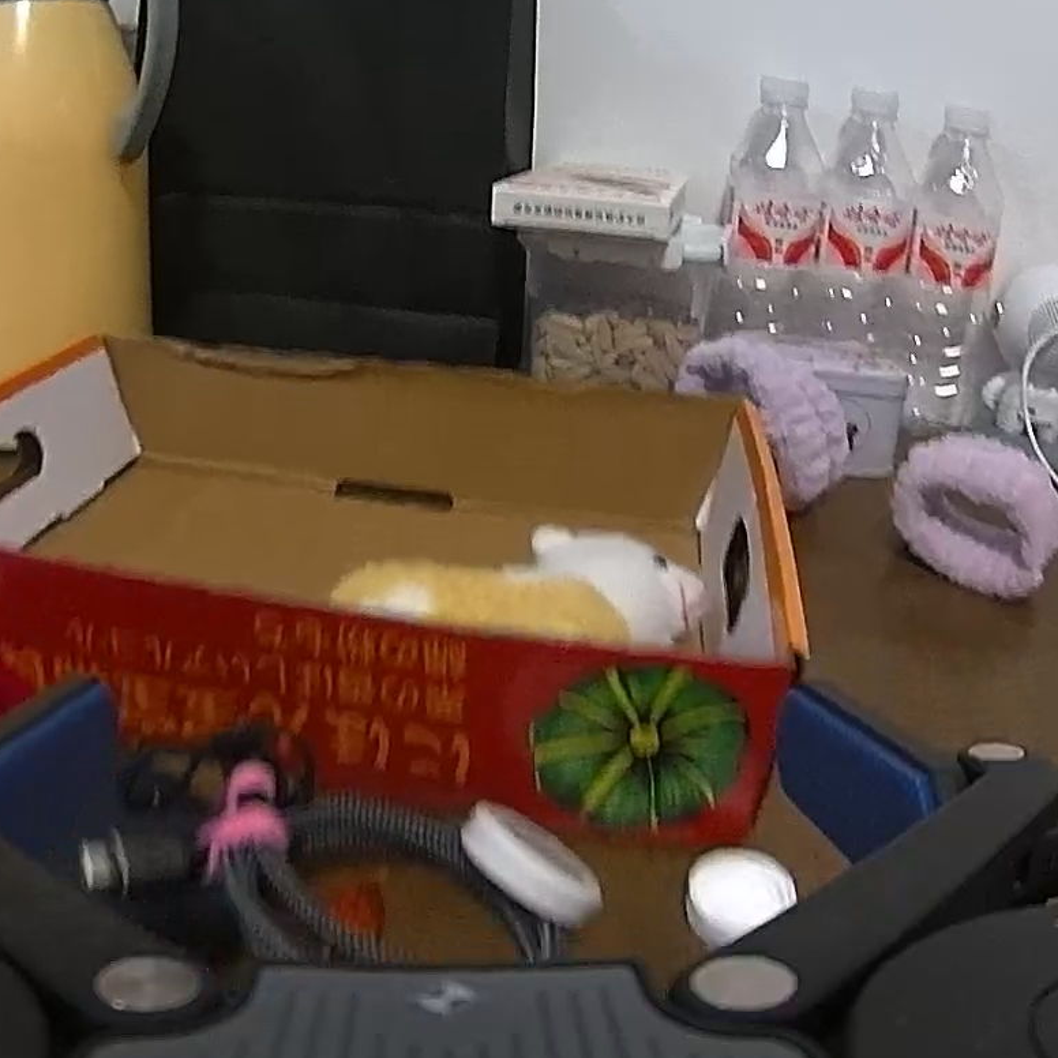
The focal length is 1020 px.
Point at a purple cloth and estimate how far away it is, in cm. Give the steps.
Position in the image: (800, 419)
Endpoints: (709, 341), (837, 479)
Apparent size = sqrt((837 - 709)^2 + (479 - 341)^2) = 188 px
Actual size: about 9.7 cm
Distance from the camera = focal length * actual size / apparent size = 1020 * 9.7 / 188 = 52.6 cm
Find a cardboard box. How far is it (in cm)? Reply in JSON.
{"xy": [149, 518], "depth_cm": 46.9}
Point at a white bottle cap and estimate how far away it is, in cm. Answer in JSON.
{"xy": [505, 844], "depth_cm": 23.7}
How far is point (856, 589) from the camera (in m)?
0.435
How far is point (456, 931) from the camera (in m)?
0.247
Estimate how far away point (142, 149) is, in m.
0.520
